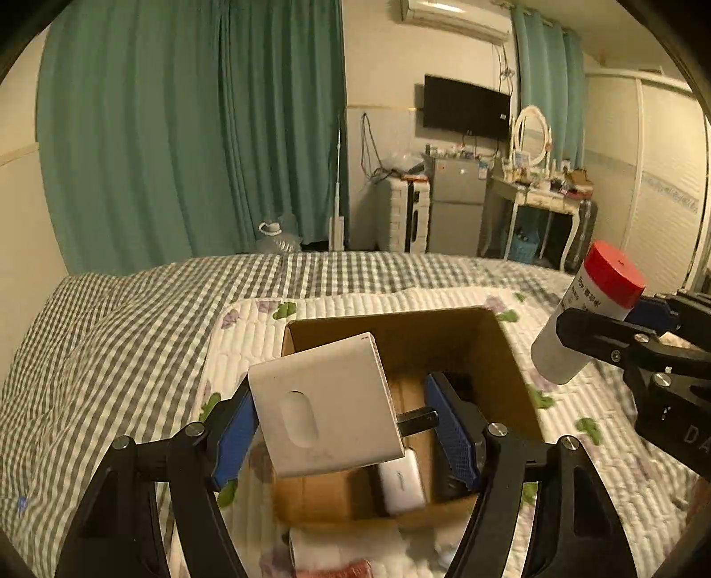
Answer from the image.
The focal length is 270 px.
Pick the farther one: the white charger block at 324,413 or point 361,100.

Point 361,100.

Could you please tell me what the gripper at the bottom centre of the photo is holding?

It is holding a white, box-shaped object with rounded edges and an oval indentation.

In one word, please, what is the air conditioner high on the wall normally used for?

Cooling

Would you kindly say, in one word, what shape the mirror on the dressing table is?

Oval

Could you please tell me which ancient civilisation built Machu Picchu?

The Inca

